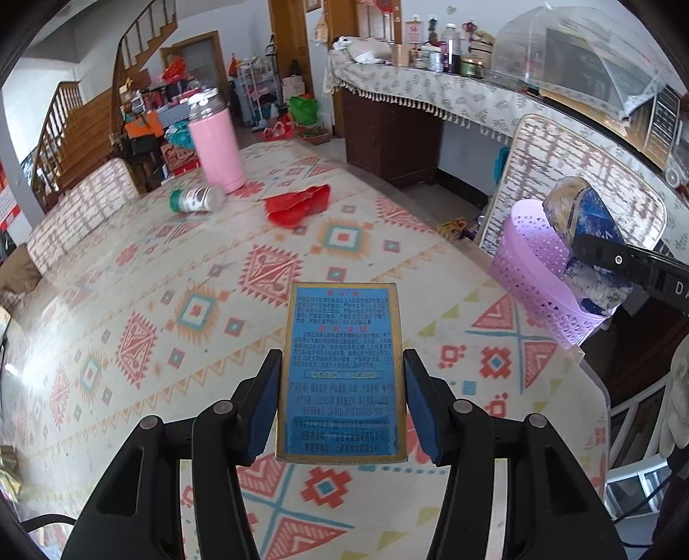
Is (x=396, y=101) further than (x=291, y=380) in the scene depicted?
Yes

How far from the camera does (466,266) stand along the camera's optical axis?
0.879 ft

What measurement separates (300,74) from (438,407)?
3972 millimetres

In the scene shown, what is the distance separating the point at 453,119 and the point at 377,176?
28.58 inches

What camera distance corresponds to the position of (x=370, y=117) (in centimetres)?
124.9

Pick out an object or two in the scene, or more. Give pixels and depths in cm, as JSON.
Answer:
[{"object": "cluttered sideboard", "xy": [452, 95], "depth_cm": 76.9}, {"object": "flat blue box", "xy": [342, 366], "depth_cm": 11.1}, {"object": "bin", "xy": [529, 259], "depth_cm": 23.8}, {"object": "toppled green-capped bottle", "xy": [195, 200], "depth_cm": 35.3}, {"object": "patterned table", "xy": [172, 302], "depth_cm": 26.7}, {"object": "tall pink tumbler", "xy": [215, 142], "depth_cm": 33.4}]

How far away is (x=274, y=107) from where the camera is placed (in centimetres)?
299.0

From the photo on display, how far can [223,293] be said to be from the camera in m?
0.269

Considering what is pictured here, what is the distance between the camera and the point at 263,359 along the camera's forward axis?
0.218 meters

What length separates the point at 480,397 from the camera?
179mm

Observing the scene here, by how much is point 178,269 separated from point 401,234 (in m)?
0.291

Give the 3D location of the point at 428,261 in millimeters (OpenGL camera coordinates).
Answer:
(92, 27, -275)

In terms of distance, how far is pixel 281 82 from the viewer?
2.788 meters

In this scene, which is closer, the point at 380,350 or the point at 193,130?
the point at 380,350

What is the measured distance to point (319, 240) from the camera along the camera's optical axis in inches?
12.14

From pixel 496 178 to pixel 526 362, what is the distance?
1258 mm

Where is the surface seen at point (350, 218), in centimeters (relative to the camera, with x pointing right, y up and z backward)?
(0.9, 8.7, -33.1)

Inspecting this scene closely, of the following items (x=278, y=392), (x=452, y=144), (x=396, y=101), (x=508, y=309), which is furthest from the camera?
(x=452, y=144)
